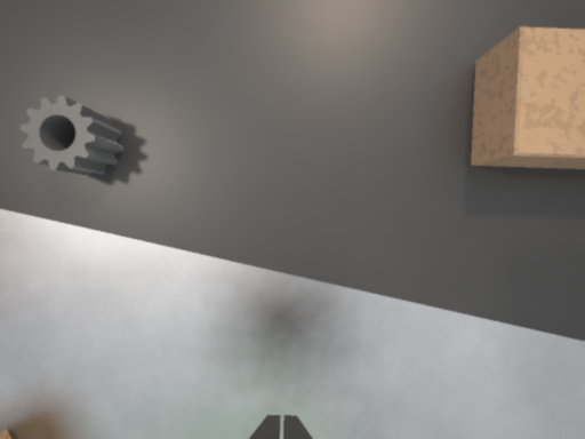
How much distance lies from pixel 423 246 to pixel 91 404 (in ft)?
0.455

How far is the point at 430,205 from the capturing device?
0.465ft

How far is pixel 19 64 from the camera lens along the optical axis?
138mm

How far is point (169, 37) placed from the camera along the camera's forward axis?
0.453ft

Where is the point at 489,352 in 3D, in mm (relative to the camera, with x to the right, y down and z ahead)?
(75, 51, 144)

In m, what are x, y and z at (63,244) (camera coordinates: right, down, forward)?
(-0.085, 0.009, 0.140)

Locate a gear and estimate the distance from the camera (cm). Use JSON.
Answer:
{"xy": [61, 135], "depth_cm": 12.9}

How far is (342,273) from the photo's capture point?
5.59 inches

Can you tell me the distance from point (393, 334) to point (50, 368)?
0.426 ft

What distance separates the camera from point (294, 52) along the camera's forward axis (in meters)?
0.139

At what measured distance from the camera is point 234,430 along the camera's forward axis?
0.143 meters

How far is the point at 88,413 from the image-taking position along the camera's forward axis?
0.465 feet

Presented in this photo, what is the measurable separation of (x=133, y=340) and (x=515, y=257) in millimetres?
148

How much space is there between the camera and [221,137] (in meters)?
0.140

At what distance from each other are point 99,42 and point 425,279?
0.150 m
